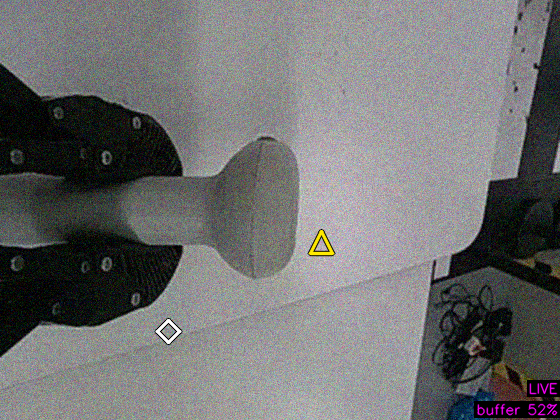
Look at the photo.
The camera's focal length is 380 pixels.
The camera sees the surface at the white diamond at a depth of 0.292 m.
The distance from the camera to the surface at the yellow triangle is 0.335 m.
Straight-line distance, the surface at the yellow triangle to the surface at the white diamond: 0.143 m.
